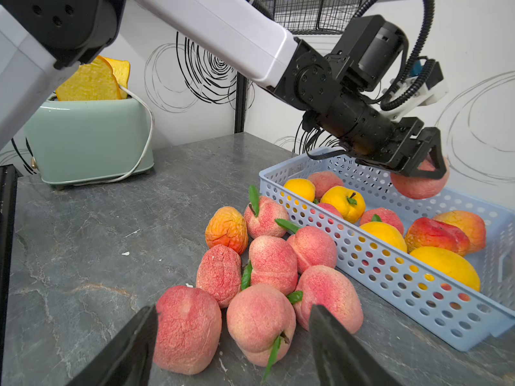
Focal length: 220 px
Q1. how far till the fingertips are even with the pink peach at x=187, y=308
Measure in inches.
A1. 2.9 in

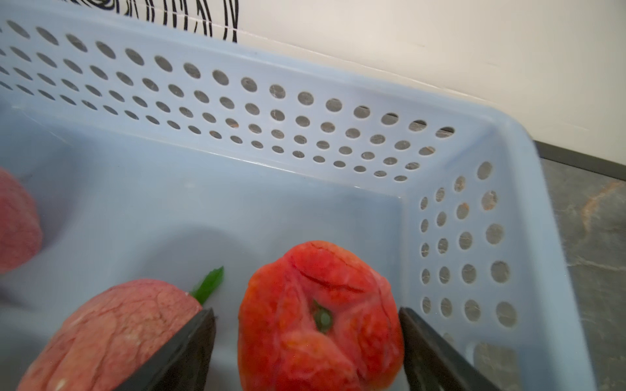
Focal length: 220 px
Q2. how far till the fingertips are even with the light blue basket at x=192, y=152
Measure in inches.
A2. 3.8 in

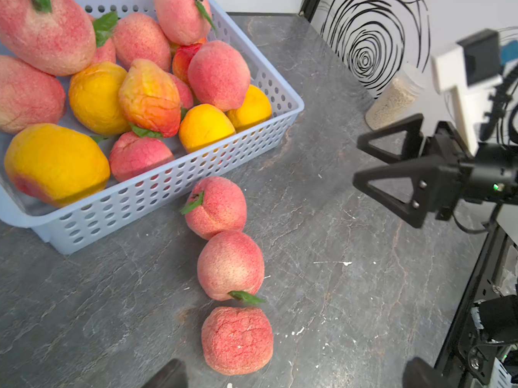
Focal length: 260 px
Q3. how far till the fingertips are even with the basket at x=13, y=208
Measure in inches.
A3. 4.0 in

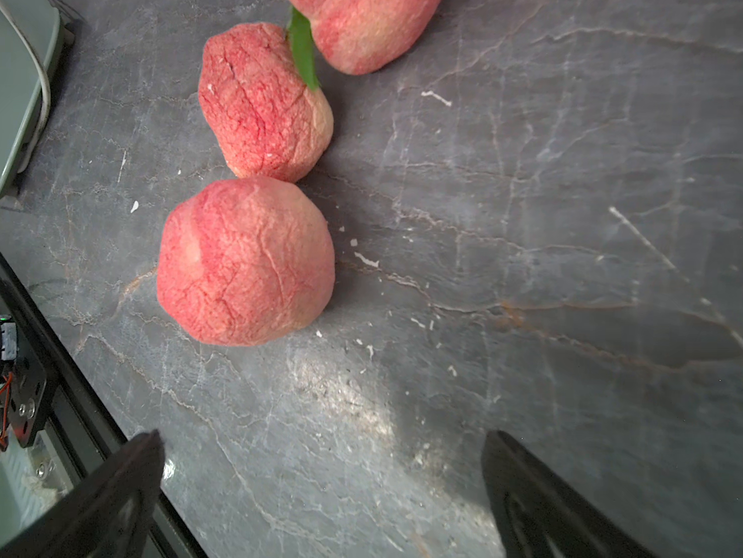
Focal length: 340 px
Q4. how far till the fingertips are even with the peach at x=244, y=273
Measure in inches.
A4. 1.6 in

